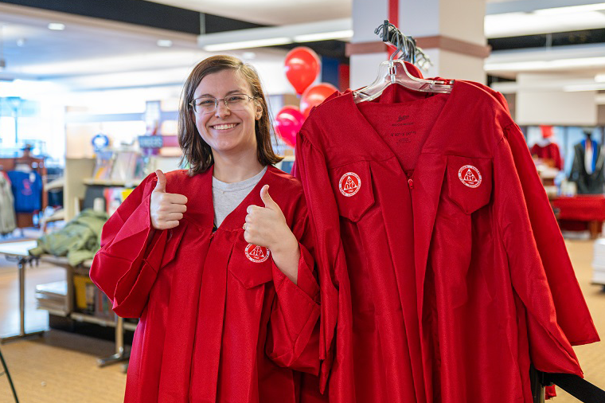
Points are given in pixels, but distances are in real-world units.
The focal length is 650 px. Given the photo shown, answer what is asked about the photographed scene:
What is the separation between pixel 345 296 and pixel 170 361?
1.63 feet

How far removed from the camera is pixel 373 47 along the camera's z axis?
431 centimetres

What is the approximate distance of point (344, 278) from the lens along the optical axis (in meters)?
1.73

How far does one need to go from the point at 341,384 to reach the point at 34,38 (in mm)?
11418

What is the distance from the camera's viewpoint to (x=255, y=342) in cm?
169

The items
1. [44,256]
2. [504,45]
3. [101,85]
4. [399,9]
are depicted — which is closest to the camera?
[399,9]

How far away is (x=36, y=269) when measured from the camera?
914 cm

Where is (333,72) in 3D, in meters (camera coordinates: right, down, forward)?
(0.64, -2.61, 13.25)

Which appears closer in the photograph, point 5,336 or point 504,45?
point 5,336

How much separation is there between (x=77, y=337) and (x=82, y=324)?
133mm

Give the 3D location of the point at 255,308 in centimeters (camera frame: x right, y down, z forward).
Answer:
(-12, 28, 171)

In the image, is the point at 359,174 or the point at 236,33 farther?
the point at 236,33

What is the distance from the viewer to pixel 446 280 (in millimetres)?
1681

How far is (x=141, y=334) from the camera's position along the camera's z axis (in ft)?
6.06

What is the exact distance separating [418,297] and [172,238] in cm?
70

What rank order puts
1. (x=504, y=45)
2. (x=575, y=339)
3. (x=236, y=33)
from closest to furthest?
(x=575, y=339) → (x=236, y=33) → (x=504, y=45)

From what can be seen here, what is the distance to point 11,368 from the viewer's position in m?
5.03

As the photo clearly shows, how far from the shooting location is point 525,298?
1594mm

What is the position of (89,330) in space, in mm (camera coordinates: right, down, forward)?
(-1928, 1172, 5946)

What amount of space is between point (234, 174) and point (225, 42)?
7388 mm

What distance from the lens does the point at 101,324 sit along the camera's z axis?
18.9ft

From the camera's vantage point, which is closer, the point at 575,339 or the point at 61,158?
the point at 575,339

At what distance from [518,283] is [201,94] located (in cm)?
97
